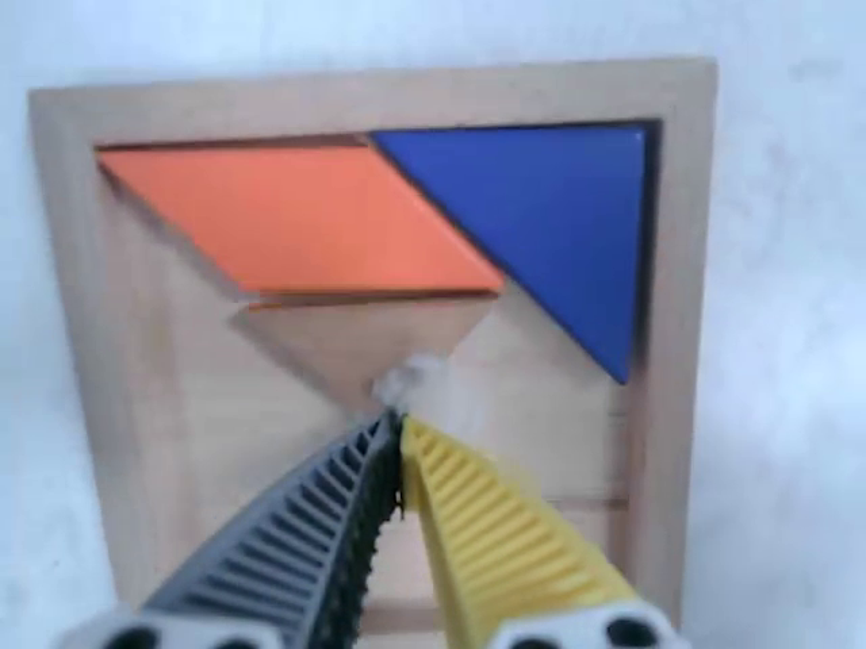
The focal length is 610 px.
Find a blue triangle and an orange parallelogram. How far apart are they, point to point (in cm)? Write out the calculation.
Blue triangle: at (554, 230), depth ≈ 10.9 cm
Orange parallelogram: at (291, 215), depth ≈ 10.8 cm
Offset across the image ≈ 4.7 cm
Depth offset = 10.9 − 10.8 = 0.1 cm
Total distance = √(offset across the image² + depth offset²) = √(4.7² + 0.1²) = 4.7 cm
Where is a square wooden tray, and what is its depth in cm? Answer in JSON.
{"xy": [103, 338], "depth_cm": 12.2}
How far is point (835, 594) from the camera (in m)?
0.139
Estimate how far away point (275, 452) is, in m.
0.128
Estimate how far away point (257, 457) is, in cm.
12.8
